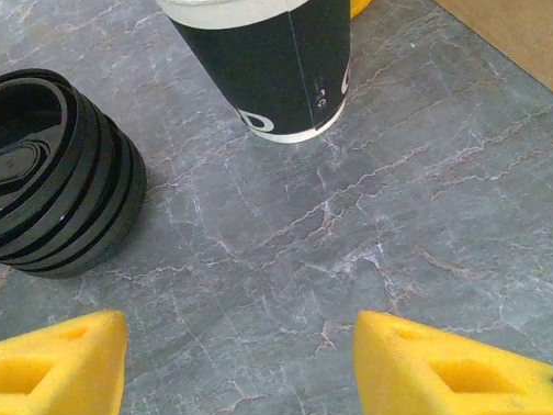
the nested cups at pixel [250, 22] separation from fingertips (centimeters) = 10
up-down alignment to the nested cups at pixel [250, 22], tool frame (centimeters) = up: 5
